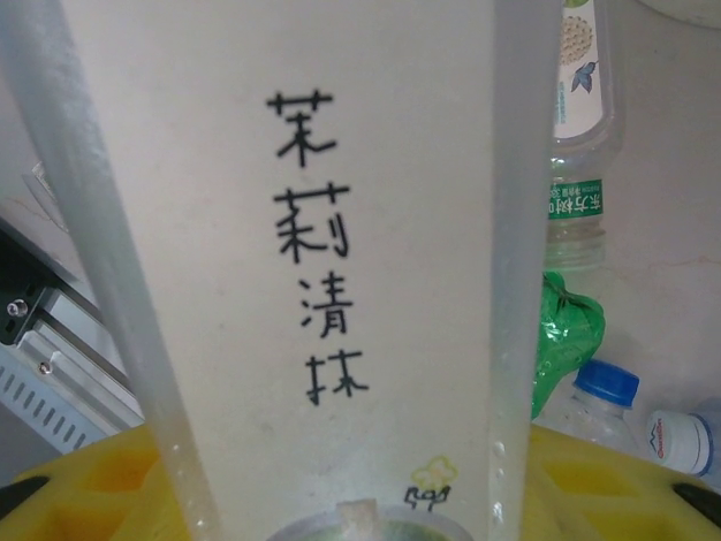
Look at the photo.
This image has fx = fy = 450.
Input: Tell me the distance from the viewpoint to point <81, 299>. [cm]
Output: The depth is 34.5 cm.
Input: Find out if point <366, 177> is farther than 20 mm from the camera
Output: yes
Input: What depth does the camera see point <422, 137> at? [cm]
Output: 4.8 cm, roughly.
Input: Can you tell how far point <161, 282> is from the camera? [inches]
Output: Roughly 2.0 in.
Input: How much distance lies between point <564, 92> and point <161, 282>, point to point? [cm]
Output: Close to 22.6 cm.
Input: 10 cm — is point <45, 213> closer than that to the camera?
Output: no
